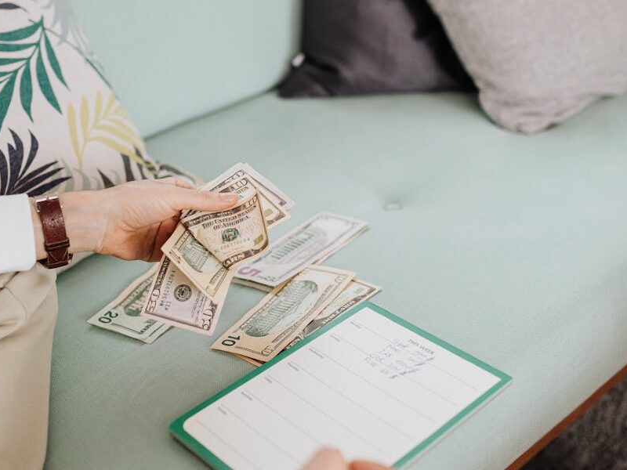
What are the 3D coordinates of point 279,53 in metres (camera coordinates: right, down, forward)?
(-0.09, -0.49, 1.85)

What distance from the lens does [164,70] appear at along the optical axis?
63.3 inches

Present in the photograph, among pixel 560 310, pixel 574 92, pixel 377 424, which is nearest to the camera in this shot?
pixel 377 424

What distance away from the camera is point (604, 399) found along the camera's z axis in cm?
159

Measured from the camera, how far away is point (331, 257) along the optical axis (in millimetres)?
1217

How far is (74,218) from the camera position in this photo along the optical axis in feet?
3.28

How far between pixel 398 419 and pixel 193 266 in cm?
38

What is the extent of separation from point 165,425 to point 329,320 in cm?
29

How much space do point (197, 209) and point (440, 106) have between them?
89 centimetres

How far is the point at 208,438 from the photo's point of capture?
2.81ft

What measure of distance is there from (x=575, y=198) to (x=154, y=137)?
967 millimetres

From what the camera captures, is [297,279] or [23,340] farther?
[297,279]

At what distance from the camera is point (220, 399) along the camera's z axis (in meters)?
0.92

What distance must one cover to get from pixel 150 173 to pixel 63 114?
196 millimetres

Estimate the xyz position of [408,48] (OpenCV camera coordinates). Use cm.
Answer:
(24, -47, 172)

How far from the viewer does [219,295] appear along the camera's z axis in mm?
1020

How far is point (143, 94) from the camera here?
1.59 m

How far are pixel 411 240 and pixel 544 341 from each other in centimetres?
31

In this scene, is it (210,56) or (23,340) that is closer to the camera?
(23,340)

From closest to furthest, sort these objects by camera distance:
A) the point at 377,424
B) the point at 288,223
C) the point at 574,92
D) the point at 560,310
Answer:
the point at 377,424, the point at 560,310, the point at 288,223, the point at 574,92

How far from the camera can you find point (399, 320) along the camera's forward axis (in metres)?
1.03

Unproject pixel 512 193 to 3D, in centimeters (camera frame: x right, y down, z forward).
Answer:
(39, -8, 135)

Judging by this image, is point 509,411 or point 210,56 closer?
point 509,411
